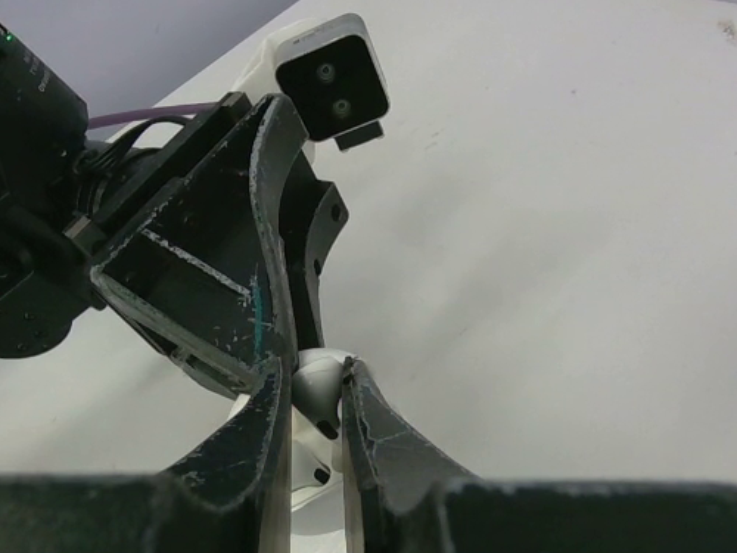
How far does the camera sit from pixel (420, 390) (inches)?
Roughly 13.8 in from the viewpoint.

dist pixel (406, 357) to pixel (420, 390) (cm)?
Looks like 2.5 cm.

